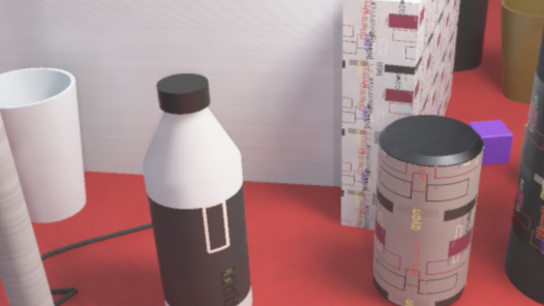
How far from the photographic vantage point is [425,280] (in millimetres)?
447

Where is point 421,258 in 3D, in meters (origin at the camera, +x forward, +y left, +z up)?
(0.439, -0.097, -0.069)

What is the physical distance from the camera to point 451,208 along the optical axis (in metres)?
0.421

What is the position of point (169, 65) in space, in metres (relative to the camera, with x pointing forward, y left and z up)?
(0.589, 0.086, 0.073)

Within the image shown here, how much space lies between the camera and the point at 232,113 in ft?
1.964

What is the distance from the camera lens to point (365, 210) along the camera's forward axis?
54.5cm

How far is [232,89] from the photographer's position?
588 mm

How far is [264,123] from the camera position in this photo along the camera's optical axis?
1.960 ft

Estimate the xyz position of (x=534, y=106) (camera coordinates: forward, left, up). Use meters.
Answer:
(0.430, -0.166, 0.029)

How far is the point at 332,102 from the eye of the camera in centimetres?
57.5

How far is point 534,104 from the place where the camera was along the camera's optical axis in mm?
430

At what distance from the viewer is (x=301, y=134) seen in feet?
1.955

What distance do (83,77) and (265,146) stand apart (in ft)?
0.554
